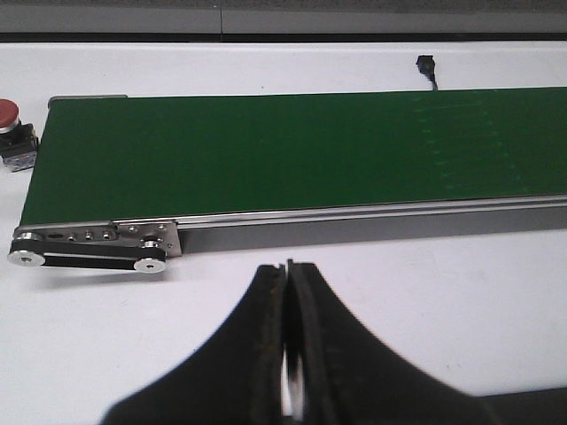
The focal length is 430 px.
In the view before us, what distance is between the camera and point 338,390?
64 millimetres

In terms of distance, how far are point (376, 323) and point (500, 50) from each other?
47.9cm

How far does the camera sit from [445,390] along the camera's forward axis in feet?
0.21

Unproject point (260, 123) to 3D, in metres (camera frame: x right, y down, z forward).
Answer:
(-0.025, -0.072, 0.448)

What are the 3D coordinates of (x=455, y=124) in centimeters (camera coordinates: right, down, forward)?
(18.2, -7.3, 46.4)

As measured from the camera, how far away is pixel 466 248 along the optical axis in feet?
1.52

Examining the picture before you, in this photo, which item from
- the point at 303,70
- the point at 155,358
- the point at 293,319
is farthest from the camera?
the point at 303,70

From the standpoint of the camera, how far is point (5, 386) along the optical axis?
1.170 feet

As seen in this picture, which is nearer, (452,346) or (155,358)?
(155,358)

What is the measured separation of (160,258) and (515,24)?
24.47 inches

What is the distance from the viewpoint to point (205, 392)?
0.06m

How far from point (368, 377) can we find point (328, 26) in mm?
628

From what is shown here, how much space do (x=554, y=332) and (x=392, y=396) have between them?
0.44 metres

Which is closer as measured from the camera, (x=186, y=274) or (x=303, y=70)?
(x=186, y=274)

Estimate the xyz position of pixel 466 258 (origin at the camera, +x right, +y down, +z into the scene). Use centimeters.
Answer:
(19.0, 6.8, 45.6)

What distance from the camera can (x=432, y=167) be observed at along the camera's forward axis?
1.408ft

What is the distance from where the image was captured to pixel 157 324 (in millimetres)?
394

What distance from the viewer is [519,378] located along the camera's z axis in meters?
0.39

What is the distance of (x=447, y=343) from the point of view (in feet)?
1.32

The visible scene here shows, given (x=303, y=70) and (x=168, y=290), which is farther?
(x=303, y=70)

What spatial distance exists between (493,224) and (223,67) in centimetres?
39.0

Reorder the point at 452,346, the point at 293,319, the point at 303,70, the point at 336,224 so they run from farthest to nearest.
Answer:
1. the point at 303,70
2. the point at 336,224
3. the point at 452,346
4. the point at 293,319

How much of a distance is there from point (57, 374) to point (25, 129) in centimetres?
24.8
